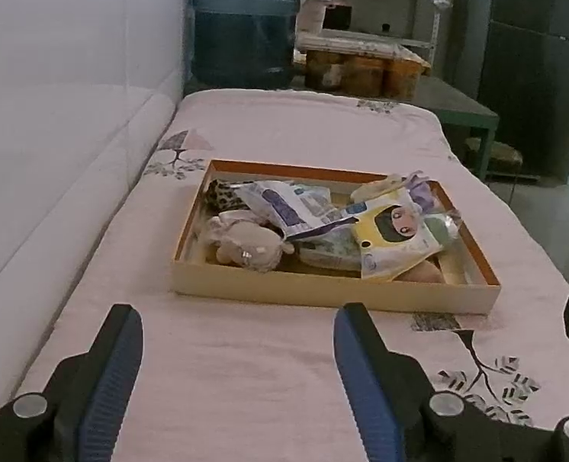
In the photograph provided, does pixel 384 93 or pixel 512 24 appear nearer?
pixel 384 93

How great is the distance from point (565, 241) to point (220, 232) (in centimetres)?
175.7

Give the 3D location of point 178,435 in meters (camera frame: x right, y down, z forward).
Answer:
(-0.064, 0.131, 0.272)

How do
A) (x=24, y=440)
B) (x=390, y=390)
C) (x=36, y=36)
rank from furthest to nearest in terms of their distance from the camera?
(x=36, y=36)
(x=390, y=390)
(x=24, y=440)

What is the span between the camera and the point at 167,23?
76.9 cm

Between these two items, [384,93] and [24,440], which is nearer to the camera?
[24,440]

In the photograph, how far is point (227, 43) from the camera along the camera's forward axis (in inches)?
41.22

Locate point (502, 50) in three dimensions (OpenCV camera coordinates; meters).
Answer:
(1.019, -0.797, 1.870)

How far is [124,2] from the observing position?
501mm

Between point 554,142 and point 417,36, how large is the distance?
3.011ft

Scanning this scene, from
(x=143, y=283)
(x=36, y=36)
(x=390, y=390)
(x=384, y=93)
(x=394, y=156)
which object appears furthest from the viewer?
(x=384, y=93)

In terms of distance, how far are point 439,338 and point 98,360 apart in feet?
1.12

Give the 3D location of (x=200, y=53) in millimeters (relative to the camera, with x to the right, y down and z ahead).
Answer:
(-200, -431, 1070)

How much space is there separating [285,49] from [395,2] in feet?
4.67

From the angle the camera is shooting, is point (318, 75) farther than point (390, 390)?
Yes

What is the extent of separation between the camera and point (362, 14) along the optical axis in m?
2.17

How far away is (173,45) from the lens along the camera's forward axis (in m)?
0.85

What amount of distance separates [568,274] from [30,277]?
169.3 centimetres

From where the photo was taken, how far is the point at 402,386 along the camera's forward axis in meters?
0.09

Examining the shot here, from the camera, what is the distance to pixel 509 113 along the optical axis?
202.7 cm

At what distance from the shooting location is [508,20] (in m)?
1.80

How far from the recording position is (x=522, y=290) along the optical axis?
0.45 m

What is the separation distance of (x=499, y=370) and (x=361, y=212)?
0.21 metres
